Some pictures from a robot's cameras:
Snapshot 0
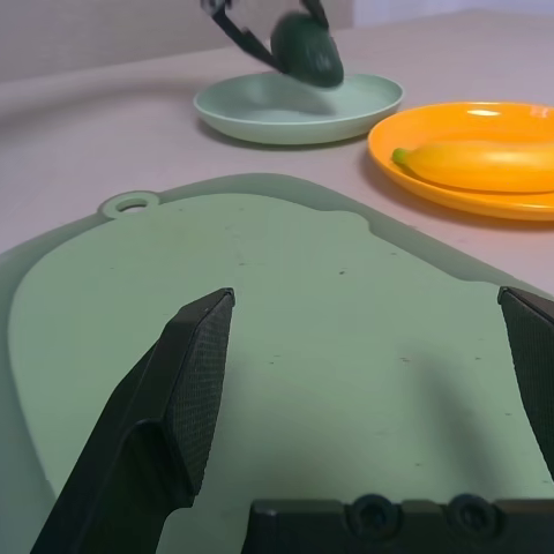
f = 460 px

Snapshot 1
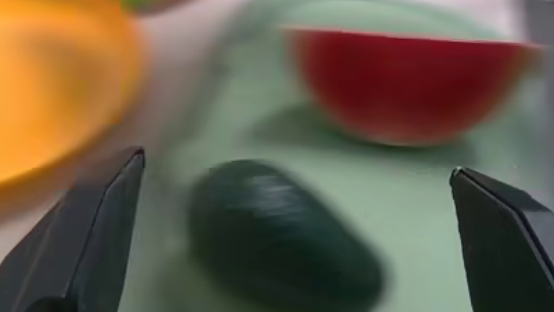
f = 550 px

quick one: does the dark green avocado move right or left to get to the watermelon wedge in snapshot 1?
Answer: Right
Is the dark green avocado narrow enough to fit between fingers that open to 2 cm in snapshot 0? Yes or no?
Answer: No
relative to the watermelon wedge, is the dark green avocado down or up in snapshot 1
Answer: Down
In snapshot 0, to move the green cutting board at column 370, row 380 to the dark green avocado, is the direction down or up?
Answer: Up
